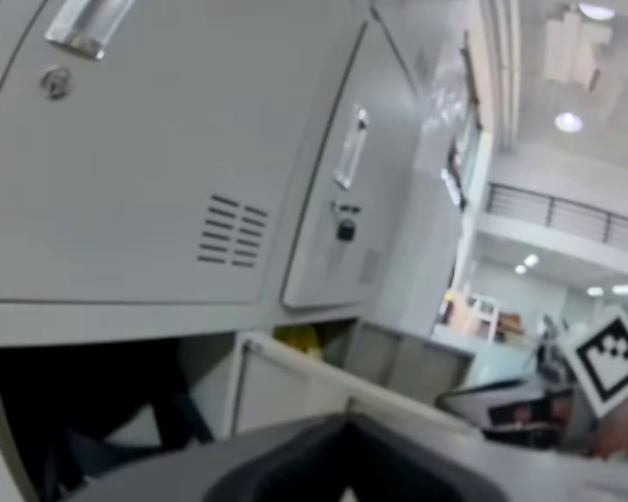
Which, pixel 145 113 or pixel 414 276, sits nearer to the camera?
pixel 145 113

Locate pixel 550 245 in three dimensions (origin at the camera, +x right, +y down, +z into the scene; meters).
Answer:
(5.208, -0.299, 4.354)

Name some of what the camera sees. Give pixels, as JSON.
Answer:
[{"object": "railed balcony", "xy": [598, 220]}]

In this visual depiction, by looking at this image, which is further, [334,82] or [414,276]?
[414,276]

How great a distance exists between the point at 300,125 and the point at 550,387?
1.166 feet

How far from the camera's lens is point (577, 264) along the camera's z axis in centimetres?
396.1

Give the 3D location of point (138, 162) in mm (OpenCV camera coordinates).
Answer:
(-128, -67, 170)

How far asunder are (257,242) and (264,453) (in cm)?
22.3

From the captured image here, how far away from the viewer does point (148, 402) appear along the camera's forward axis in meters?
0.35

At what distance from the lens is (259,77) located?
0.23 m

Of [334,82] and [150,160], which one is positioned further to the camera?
[334,82]

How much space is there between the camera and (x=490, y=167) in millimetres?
5341

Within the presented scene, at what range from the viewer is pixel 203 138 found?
0.669 ft

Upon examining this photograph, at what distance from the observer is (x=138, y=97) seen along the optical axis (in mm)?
158

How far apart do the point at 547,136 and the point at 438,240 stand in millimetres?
6906

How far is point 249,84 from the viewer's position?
221 millimetres

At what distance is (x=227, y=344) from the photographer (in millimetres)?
319

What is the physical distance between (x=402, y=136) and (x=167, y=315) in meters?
0.48
